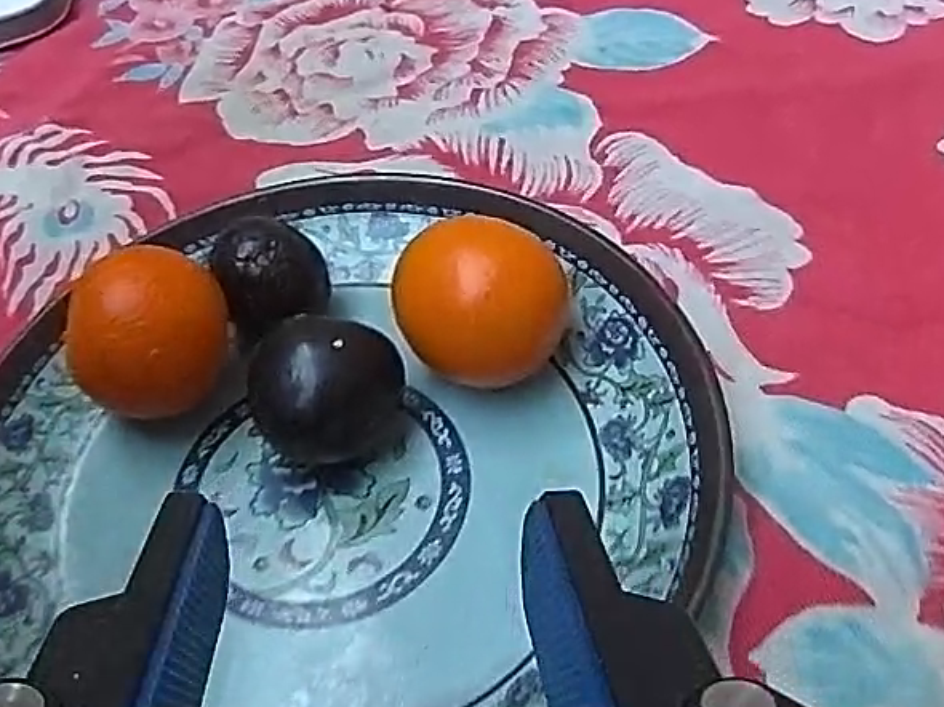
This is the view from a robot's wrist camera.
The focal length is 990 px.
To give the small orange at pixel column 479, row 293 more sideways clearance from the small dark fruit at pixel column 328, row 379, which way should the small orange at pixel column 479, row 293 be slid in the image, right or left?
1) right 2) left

1) right

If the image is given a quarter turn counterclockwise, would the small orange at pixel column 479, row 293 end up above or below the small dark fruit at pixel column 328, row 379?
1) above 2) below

1) above

